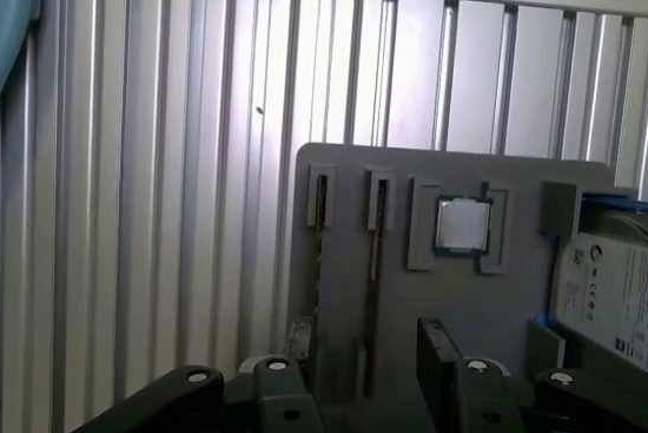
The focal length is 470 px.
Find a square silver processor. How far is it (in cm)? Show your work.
Pixel: (463, 216)
Edge pixels: (460, 250), (464, 198)
Size in pixels = √((464 − 460)² + (250 − 198)²) = 52 px
True size ≈ 3.3 cm
Distance = focal length × true size ÷ size in pixels = 470 × 3.3 ÷ 52 = 29.8 cm
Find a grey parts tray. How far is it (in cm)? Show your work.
Pixel: (487, 293)
Edge pixels: (290, 290), (545, 307)
Size in pixels = √((545 − 290)² + (307 − 290)²) = 256 px
True size ≈ 16.9 cm
Distance = focal length × true size ÷ size in pixels = 470 × 16.9 ÷ 256 = 31.0 cm
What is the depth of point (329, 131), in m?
0.30
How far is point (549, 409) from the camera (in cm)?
10.4
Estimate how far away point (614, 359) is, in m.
0.24
